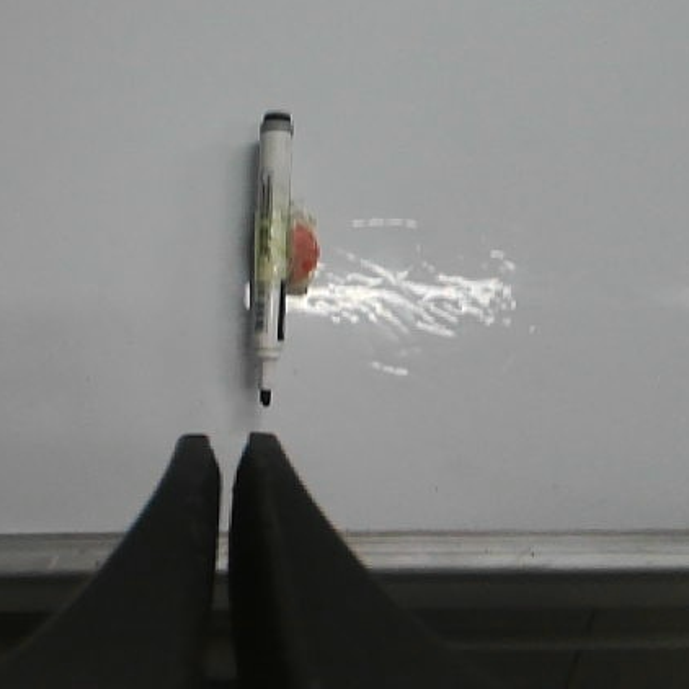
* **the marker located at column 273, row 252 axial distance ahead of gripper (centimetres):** 24
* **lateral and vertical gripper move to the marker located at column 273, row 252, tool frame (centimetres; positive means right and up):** [+2, -5]
